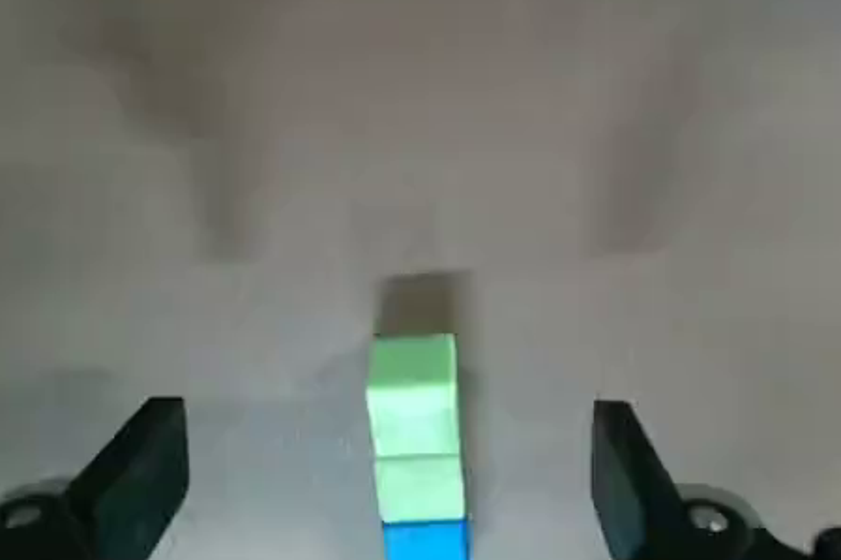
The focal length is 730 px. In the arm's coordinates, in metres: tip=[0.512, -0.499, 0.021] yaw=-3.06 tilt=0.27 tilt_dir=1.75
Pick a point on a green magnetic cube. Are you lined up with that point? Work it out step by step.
Green magnetic cube: pixel (413, 390)
Where the gripper would land: (394, 400)
Gap right in the picture ≈ 0.004 m
Gap up in the picture ≈ 0.003 m
Picture right, in the arm's axes = (cos(yaw), sin(yaw)) = (cos(-3.06), sin(-3.06)) = (-0.997, -0.082)
Picture up, in the arm's axes = (-sin(yaw), cos(yaw)) = (0.082, -0.997)
Move = gap right × picture right + gap up × picture up = 0.004 × (-0.997, -0.082) + 0.003 × (0.082, -0.997) = (-0.004, -0.003) m
New position = tip + move = (0.512, -0.499) + (-0.004, -0.003) = (0.508, -0.502) m
Length of the move = √((-0.004)² + (-0.003)²) = 0.005 m
Lined up (within 0.02 m)? 0.005 < 0.02, so yes
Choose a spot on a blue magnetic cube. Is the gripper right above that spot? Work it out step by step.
Blue magnetic cube: pixel (429, 559)
Where the gripper would land: (394, 400)
Gap right in the picture ≈ 0.007 m
Gap up in the picture ≈ -0.048 m
Picture right, in the arm's axes = (cos(yaw), sin(yaw)) = (cos(-3.06), sin(-3.06)) = (-0.997, -0.082)
Picture up, in the arm's axes = (-sin(yaw), cos(yaw)) = (0.082, -0.997)
Move = gap right × picture right + gap up × picture up = 0.007 × (-0.997, -0.082) + (-0.048) × (0.082, -0.997) = (-0.011, 0.047) m
New position = tip + move = (0.512, -0.499) + (-0.011, 0.047) = (0.501, -0.452) m
Length of the move = √((-0.011)² + 0.047²) = 0.048 m
Lined up (within 0.02 m)? 0.048 ≥ 0.02, so no
